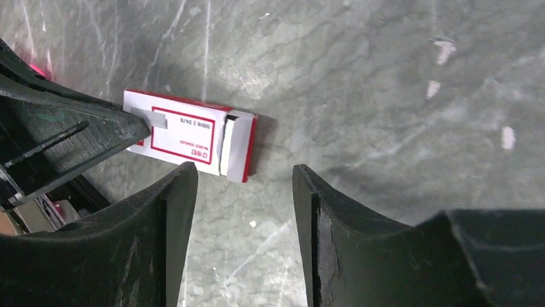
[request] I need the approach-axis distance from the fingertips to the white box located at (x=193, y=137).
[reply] Approximately 3.1 centimeters
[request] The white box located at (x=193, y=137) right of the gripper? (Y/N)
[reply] N
